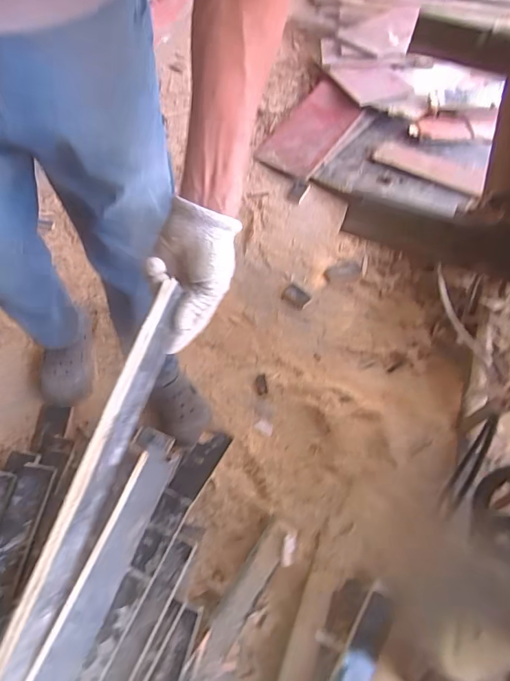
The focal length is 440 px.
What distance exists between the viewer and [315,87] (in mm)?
1809

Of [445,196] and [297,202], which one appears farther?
[297,202]

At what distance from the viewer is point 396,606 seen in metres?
0.874

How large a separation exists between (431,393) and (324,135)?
110.0 centimetres

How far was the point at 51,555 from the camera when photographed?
0.385 meters

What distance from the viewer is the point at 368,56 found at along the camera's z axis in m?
1.828

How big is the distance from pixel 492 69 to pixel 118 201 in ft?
5.838

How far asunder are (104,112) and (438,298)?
1.093 meters

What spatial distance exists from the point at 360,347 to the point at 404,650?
726 mm

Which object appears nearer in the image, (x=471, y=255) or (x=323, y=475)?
(x=471, y=255)

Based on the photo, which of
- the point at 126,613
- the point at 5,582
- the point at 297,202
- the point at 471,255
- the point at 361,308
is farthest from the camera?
the point at 297,202

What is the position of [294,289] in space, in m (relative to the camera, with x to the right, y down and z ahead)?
(0.124, -0.159, 1.383)

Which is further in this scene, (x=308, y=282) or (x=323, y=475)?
(x=308, y=282)

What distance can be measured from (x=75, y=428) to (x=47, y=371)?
0.161 meters

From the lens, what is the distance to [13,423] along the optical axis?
3.587 ft

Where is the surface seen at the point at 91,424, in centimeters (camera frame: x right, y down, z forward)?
(-41.5, 21.3, 111.5)

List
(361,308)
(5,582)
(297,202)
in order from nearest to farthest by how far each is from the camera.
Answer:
(5,582)
(361,308)
(297,202)

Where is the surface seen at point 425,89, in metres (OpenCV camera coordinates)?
(0.659, -0.971, 1.705)

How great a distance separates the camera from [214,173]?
44.1cm

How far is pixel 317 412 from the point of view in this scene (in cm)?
114.6

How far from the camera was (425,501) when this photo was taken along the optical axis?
94.7 cm

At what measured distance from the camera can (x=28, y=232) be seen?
0.683 metres

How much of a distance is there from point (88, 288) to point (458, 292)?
3.548ft
